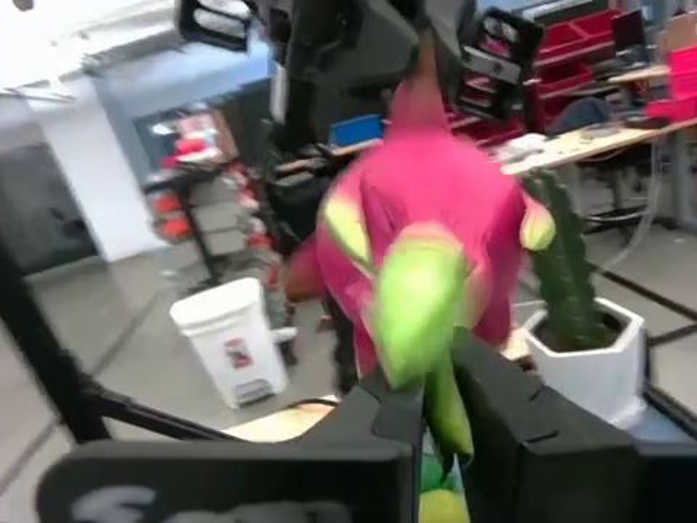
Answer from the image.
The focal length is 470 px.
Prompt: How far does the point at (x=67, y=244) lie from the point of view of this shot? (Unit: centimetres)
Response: The point at (x=67, y=244) sits about 543.0cm away.

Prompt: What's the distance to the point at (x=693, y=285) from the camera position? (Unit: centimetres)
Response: Approximately 232.6cm.

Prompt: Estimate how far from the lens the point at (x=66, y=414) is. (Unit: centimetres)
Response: Looks like 62.0cm.

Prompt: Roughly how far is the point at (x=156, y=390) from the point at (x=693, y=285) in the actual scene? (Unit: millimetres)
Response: It's about 3155mm.

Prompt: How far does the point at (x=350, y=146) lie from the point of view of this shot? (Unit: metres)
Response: The point at (x=350, y=146) sits about 4.318m away.

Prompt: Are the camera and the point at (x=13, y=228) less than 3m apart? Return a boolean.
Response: False

